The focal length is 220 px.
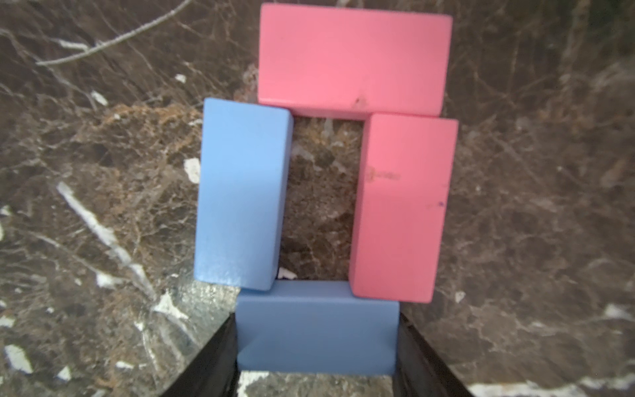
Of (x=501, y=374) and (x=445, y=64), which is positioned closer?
(x=445, y=64)

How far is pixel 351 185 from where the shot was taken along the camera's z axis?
9.1 centimetres

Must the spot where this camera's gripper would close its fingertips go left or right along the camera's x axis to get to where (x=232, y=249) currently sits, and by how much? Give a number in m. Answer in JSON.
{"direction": "left", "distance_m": 0.030}

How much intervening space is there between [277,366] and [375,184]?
0.240ft

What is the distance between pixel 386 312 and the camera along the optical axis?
0.081 m

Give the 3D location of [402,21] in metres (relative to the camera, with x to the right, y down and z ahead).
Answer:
(0.027, -0.052, 0.069)

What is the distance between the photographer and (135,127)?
0.090 metres

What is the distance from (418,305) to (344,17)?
0.106 meters

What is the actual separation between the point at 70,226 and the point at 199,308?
64 millimetres

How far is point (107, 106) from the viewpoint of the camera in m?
0.089

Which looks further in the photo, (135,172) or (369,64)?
(135,172)

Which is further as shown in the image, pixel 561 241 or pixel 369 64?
pixel 561 241

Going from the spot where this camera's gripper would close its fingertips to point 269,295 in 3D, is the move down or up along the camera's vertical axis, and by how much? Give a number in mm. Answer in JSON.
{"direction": "up", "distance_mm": 17}

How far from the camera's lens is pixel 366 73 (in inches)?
2.81

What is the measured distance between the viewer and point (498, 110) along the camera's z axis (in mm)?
87

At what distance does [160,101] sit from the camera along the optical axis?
0.089 m

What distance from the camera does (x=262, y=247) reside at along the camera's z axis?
7.9 cm

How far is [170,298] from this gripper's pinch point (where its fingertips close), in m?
0.065

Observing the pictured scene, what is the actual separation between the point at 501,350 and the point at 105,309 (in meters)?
0.178

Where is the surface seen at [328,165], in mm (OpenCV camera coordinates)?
(5, -13, 90)

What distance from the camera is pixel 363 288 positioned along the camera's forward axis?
0.081 metres

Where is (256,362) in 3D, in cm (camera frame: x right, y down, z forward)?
(-2.2, 5.8, 8.4)

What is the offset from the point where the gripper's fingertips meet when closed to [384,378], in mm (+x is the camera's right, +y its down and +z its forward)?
(31, 26, 6)

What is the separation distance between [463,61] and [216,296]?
135mm

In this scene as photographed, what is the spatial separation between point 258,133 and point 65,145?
86 millimetres
